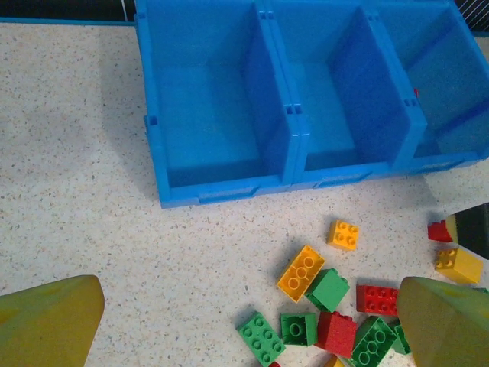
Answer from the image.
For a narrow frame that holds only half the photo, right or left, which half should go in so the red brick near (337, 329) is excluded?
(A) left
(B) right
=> A
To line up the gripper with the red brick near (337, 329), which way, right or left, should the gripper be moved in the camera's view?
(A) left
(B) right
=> B
